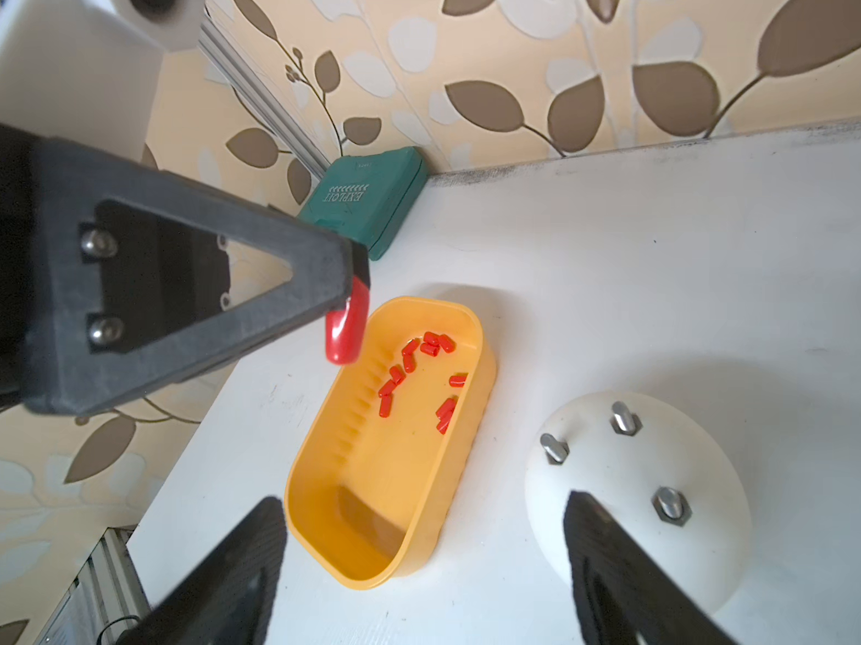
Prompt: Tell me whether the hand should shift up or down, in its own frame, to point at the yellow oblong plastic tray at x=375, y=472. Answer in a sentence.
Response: Shift down.

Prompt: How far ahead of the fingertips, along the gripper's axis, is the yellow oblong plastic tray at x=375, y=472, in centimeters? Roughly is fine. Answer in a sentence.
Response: I'd say 22 cm.

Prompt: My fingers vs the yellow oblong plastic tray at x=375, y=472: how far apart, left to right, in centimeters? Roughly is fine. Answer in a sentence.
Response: It comes to 5 cm to the left.

